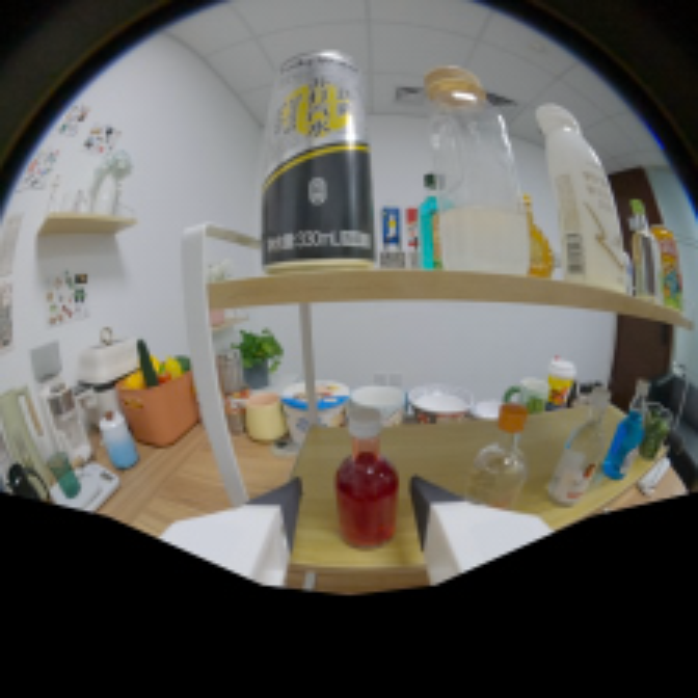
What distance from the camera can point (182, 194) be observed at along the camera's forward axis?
0.937 m

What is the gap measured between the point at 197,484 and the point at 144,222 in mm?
980

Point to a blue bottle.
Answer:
[631,437]

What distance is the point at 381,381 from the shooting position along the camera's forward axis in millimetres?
2023

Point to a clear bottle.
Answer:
(503, 450)

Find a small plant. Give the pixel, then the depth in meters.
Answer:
(257,350), 1.223 meters

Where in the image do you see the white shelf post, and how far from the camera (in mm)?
[210,375], 101 mm

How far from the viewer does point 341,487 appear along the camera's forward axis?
136mm

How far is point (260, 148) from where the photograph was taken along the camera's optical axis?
1689 mm

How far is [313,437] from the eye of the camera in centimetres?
29.5

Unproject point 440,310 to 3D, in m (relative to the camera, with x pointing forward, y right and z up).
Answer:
(1.884, 0.664, 0.297)

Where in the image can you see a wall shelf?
[95, 225]

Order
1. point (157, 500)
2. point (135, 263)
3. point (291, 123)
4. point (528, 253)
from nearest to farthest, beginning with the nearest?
point (291, 123) < point (528, 253) < point (157, 500) < point (135, 263)

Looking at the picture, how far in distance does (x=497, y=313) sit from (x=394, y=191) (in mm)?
1194

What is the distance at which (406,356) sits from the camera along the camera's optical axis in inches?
77.89

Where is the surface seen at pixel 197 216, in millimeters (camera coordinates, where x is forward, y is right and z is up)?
(1113, -777, 691)

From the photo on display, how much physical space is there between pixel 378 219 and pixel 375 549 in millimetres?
1946

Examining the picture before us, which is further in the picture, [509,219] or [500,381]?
[500,381]

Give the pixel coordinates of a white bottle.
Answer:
(584,194)

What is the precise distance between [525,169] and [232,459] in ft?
8.811

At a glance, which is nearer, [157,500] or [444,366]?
[157,500]

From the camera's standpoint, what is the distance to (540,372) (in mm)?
1945

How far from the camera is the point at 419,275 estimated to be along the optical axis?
0.089 m
